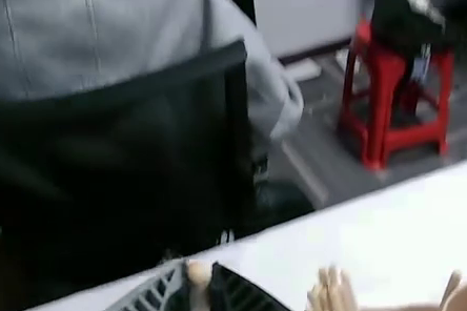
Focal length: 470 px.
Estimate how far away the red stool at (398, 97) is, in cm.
166.5
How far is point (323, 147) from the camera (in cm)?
186.4
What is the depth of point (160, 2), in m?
0.65
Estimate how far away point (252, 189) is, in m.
0.84
